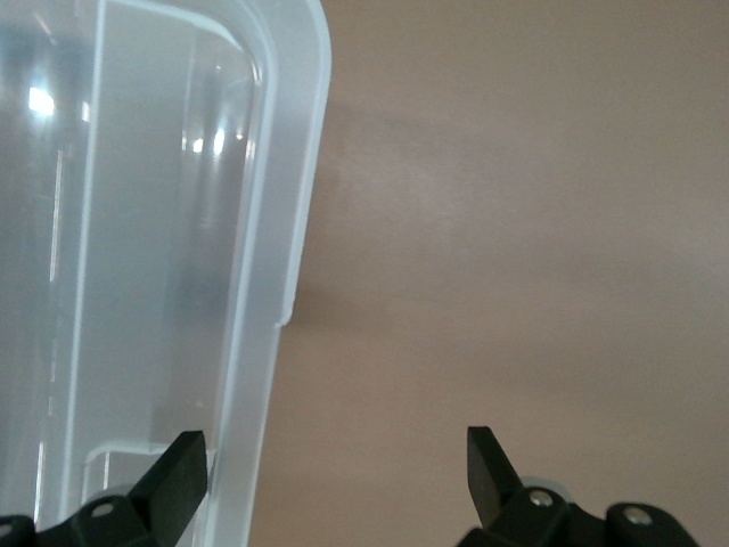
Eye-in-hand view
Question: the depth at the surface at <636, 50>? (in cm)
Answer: 31.2

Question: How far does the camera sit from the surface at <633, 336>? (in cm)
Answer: 35.8

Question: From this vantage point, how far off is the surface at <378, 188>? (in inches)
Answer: 12.1

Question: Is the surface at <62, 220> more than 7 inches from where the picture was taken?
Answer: Yes.

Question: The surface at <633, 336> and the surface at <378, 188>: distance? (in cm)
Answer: 24.3

